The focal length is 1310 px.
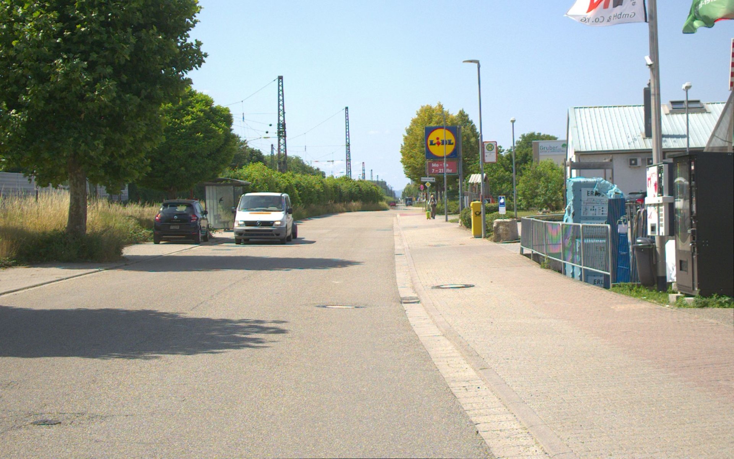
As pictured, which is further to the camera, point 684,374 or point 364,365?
point 364,365

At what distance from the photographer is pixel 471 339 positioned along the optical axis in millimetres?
14714

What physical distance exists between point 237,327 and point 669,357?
621 centimetres

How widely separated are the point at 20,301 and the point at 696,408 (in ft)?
44.9

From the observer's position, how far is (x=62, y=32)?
31186 millimetres

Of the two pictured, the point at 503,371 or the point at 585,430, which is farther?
the point at 503,371

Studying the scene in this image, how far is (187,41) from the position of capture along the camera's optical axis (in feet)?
112

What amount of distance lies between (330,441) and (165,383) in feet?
9.92

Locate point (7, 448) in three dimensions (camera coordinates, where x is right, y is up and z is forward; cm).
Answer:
(-225, -140, 828)

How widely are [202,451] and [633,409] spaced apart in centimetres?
322

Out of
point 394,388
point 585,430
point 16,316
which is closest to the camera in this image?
point 585,430

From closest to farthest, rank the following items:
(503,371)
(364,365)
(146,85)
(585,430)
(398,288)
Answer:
(585,430)
(503,371)
(364,365)
(398,288)
(146,85)

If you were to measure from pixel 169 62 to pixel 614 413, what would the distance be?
82.2 feet

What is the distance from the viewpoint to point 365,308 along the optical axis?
19.9 m

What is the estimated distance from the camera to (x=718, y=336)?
44.9 feet

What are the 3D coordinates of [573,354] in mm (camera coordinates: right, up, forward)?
(2059, -1262, 12904)

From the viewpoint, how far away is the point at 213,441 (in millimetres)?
8532

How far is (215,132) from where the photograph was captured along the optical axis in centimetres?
4947

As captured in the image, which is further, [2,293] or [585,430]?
[2,293]

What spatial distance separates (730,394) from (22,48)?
25.1 meters

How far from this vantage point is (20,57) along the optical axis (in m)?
31.9

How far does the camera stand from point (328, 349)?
14.1m

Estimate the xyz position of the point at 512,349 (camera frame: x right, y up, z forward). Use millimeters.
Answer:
(1519, -1273, 13475)
